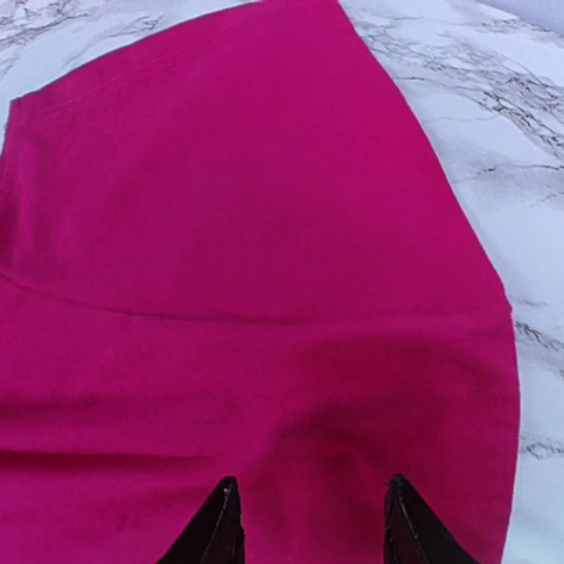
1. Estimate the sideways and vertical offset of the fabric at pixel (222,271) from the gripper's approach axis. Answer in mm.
Left by 29 millimetres and up by 34 millimetres.
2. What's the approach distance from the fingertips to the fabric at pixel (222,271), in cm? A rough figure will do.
~6 centimetres.
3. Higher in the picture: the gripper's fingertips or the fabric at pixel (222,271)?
The fabric at pixel (222,271).
